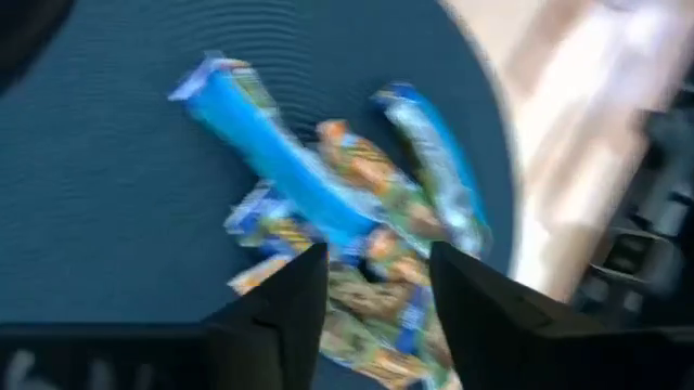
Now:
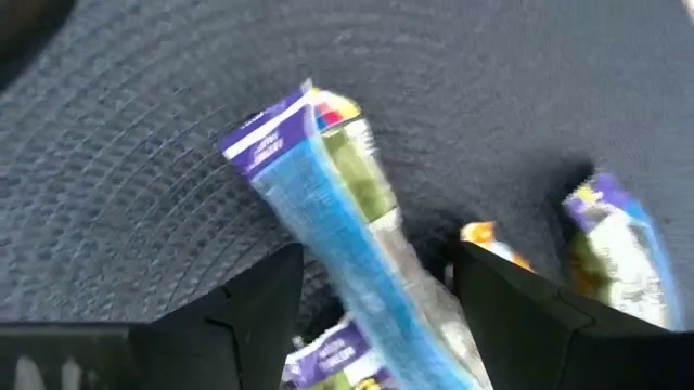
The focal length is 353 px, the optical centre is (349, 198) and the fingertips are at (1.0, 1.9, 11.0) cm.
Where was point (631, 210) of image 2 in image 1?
[415, 97]
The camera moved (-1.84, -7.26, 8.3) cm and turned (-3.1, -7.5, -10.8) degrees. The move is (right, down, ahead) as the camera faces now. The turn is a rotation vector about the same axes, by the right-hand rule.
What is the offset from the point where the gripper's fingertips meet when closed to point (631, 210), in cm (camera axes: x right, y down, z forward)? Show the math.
Match in image 1: (415, 97)
Lens distortion: small
Without the rotation = (415, 97) rotated by (3.1, 7.5, 10.8) degrees = (487, 91)
Parallax in x = 487 - 631 = -144 px
Pixels from centre = 487 - 349 = 138 px
Depth = (focal length · move right - pixels from centre · move ahead) / parallax = (353 · (-1.84) - 138 · 8.3) / (-144) = (-649.52 - 1145.4) / (-144) = -1794.92 / (-144) = 12.5 cm
Right of the camera = (x - centre x) · depth / focal length = (631 - 349) · 12.5 / 353 = 10.0 cm
Down from the camera = (y - centre y) · depth / focal length = (210 - 198) · 12.5 / 353 = 0.4 cm
Offset = (right, down, depth) - fingertips = (10.0, 0.4, 12.5) - (1.0, 1.9, 11.0) = (9.0, -1.5, 1.5) cm
Would closing now pinch that exact spot? no
